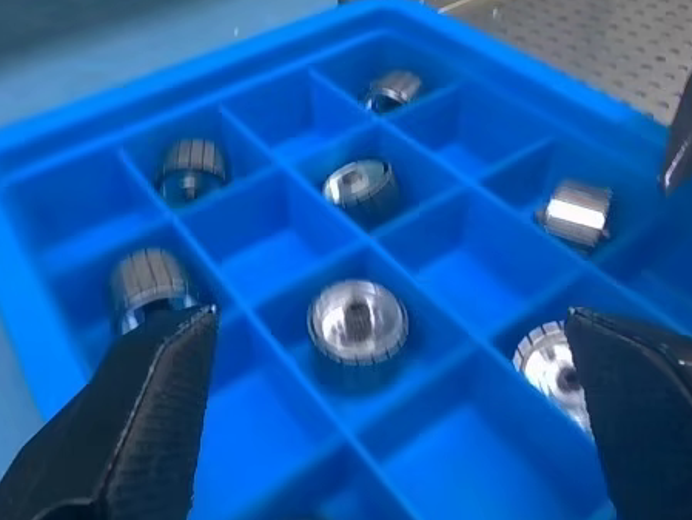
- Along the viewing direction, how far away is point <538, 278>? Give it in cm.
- 23 centimeters
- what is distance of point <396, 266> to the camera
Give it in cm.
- 22 centimeters
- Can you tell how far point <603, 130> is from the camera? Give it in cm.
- 25 centimeters
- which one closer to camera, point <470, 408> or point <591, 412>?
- point <591, 412>
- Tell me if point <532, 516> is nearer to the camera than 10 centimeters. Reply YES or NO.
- NO
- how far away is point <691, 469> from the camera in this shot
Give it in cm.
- 7 centimeters
